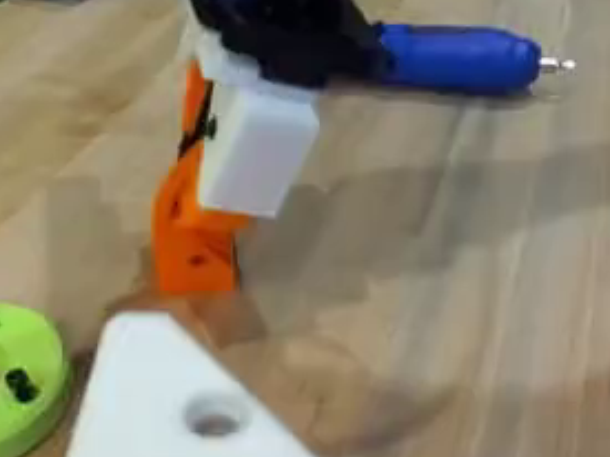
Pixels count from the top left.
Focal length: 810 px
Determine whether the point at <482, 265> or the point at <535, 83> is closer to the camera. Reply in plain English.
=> Measured from the camera, the closer of the point at <482, 265> and the point at <535, 83> is the point at <482, 265>.
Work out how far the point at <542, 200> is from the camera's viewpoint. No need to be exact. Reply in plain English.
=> The scene depth at the point at <542, 200> is 48 cm.
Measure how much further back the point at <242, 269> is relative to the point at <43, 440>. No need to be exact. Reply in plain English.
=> Along the viewing axis, the point at <242, 269> lies beyond the point at <43, 440> by 9 cm.
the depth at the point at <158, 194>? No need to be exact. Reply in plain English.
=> The depth of the point at <158, 194> is 39 cm.
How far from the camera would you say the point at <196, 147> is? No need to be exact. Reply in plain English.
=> In camera coordinates, the point at <196, 147> has a depth of 37 cm.
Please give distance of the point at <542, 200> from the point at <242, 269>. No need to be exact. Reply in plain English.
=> Between the point at <542, 200> and the point at <242, 269>, the distance is 19 cm.
